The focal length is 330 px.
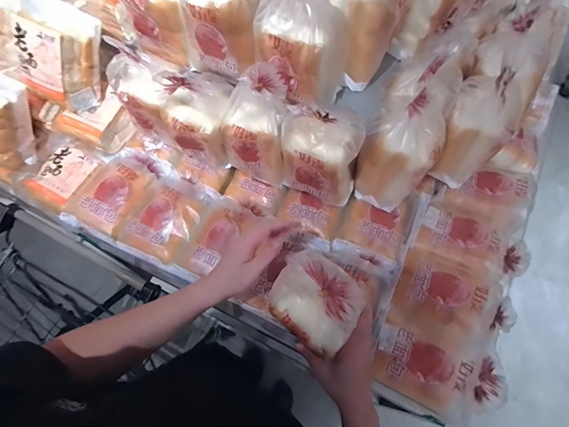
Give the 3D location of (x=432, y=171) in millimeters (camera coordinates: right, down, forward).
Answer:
(324, -93, 728)

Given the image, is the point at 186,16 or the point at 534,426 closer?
the point at 186,16

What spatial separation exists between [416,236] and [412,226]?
0.079 ft

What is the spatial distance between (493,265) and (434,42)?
1.542 feet

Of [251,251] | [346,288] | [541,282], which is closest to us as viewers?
[346,288]

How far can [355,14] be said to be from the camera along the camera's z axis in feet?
1.87

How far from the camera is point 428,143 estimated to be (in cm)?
58.3

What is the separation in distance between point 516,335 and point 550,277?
0.30 meters

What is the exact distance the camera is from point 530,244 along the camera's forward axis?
5.207 feet

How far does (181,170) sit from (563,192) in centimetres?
188.7

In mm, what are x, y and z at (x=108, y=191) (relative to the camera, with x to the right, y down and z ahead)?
(-380, -47, 716)

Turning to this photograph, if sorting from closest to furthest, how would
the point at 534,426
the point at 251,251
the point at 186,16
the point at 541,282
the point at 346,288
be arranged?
the point at 346,288
the point at 251,251
the point at 186,16
the point at 534,426
the point at 541,282

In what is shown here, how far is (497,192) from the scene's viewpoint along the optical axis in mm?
721

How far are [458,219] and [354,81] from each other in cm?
35.7

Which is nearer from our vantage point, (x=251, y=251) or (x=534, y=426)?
(x=251, y=251)

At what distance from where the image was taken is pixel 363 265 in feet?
2.20

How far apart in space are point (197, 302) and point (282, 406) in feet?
3.54

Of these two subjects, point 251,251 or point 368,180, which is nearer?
point 251,251

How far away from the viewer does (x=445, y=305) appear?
2.014 ft

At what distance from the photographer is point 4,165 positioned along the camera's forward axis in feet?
2.44

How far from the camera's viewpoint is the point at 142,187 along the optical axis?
74.8 centimetres

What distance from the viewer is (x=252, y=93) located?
587 millimetres

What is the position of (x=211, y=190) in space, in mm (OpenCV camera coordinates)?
(-168, -54, 762)
